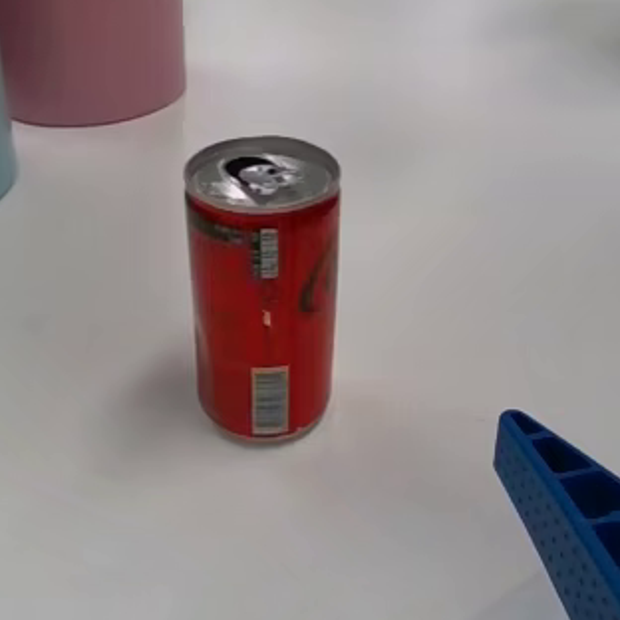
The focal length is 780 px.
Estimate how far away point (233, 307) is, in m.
0.258
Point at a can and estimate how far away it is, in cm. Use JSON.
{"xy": [259, 289], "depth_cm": 25.2}
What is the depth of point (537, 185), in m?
0.445
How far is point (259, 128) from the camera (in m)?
0.536
